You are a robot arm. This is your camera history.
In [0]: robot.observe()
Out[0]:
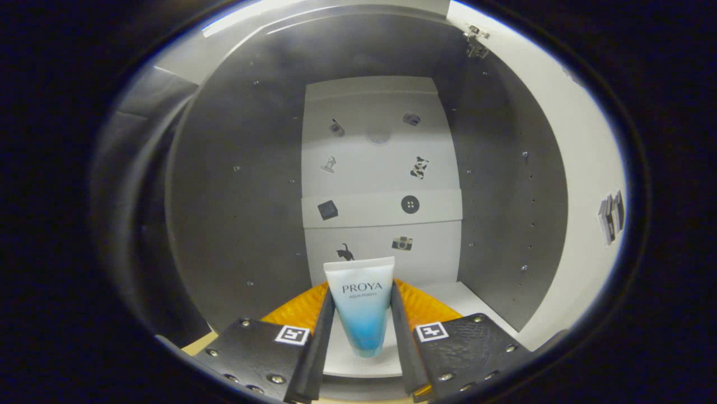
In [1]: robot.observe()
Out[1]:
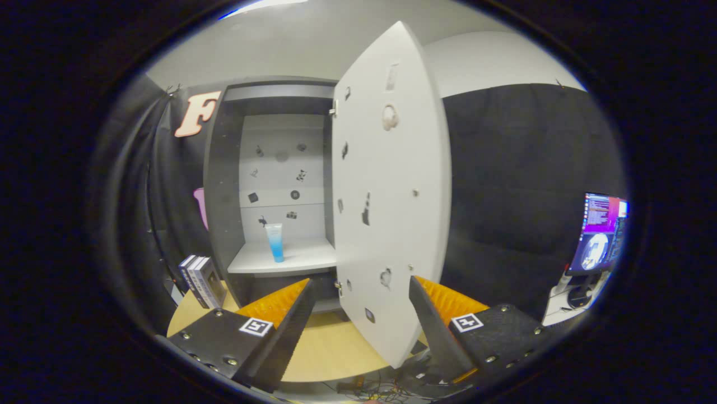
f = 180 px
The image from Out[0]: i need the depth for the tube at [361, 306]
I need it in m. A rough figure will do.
0.12 metres
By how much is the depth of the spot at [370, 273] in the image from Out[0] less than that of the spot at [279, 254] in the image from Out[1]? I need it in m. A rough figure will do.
0.39 metres
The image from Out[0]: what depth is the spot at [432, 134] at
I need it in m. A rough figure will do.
0.41 metres
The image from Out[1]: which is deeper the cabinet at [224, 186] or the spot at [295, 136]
the spot at [295, 136]
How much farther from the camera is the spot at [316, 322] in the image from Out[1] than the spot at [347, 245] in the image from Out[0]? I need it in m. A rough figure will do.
0.18 metres
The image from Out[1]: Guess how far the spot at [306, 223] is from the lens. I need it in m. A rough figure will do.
0.79 metres
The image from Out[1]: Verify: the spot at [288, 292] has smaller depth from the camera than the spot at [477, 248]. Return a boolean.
true
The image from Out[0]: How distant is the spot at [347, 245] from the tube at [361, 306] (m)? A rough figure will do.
0.30 metres
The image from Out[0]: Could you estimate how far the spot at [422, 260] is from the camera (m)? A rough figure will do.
0.40 metres
